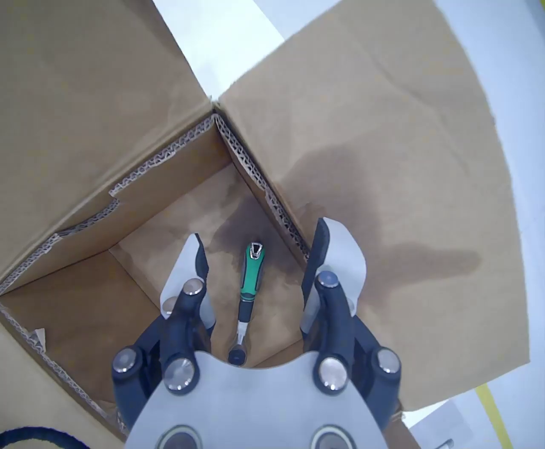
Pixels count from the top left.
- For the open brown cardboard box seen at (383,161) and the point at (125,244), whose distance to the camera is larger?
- The point at (125,244)
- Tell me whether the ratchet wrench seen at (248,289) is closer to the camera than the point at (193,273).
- No
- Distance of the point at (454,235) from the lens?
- 118mm
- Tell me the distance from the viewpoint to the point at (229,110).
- 119mm
